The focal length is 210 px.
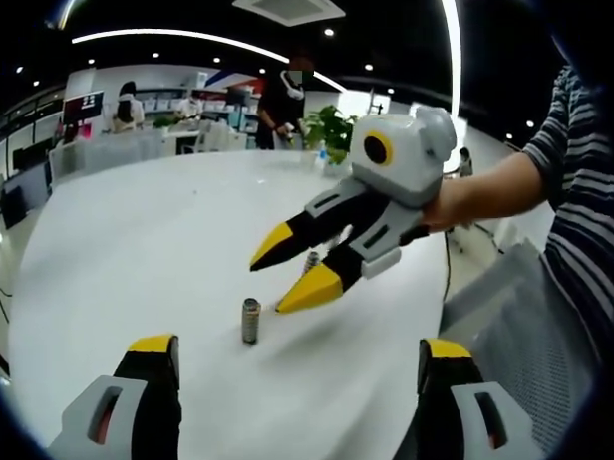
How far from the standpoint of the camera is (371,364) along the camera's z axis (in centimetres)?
17.7

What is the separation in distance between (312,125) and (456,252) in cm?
267.4

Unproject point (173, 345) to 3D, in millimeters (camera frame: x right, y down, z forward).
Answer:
(-68, 58, 80)

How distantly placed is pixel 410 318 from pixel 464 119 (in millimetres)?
5060

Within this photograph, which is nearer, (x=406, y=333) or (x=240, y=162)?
(x=406, y=333)

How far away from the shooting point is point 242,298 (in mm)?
230

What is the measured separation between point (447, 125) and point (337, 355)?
227 millimetres

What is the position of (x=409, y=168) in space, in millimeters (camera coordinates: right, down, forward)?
(74, -45, 136)

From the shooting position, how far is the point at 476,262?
89.91 inches

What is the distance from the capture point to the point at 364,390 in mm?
149

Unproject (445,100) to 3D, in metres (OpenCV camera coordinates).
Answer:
(2.944, -2.840, 3.160)

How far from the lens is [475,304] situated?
0.234 m

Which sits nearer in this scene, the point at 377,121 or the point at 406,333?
the point at 377,121

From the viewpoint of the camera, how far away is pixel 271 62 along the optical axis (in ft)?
12.849

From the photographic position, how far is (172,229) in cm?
32.2

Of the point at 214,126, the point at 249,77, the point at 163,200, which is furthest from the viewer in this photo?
the point at 249,77

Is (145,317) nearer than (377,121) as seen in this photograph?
No

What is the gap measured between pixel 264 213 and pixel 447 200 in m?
0.356

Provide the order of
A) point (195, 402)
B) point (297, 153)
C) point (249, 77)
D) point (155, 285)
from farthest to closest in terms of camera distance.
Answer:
1. point (249, 77)
2. point (297, 153)
3. point (155, 285)
4. point (195, 402)

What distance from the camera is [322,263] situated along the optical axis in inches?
5.97

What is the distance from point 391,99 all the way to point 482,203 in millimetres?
5193

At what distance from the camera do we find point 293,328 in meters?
0.207

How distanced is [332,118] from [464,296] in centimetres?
85.9
